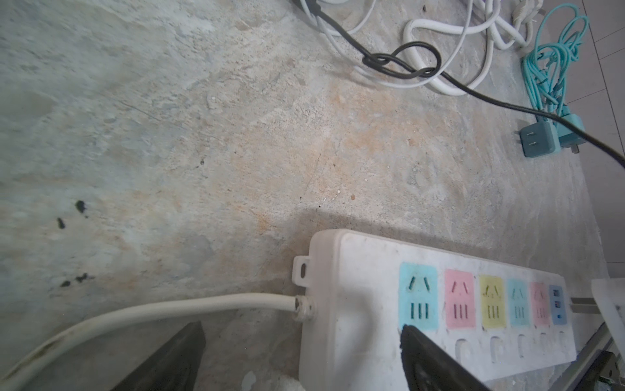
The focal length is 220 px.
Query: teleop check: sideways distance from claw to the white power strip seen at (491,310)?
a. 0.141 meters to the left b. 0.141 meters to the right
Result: b
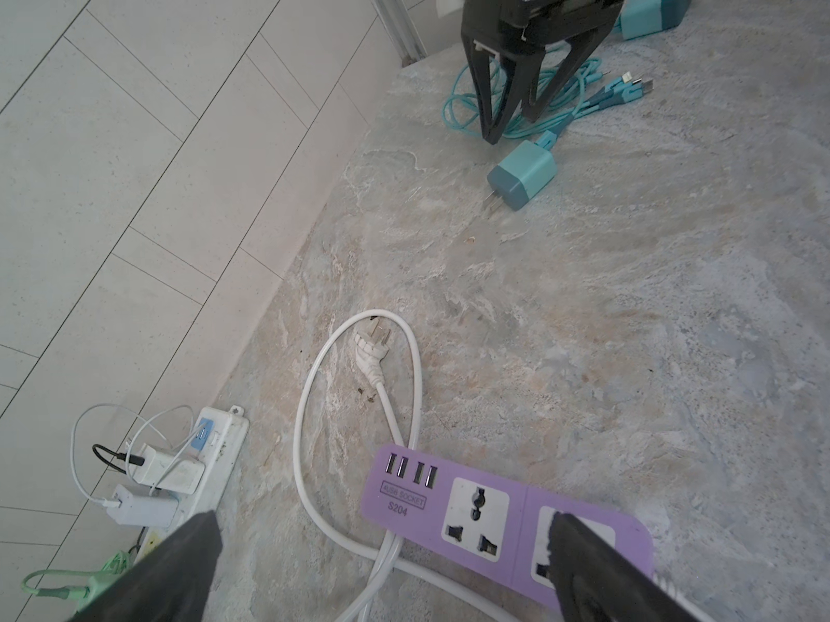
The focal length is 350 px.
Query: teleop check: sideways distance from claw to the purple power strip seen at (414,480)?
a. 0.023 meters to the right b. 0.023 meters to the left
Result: a
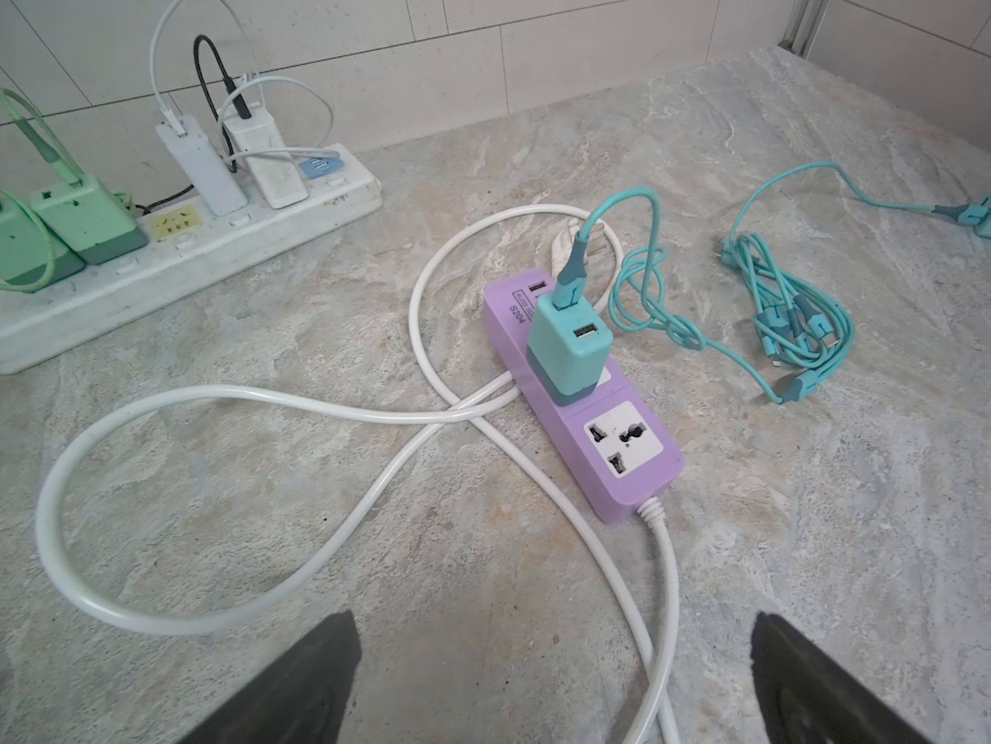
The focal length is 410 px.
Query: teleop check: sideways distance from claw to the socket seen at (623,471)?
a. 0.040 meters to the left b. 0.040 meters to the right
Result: b
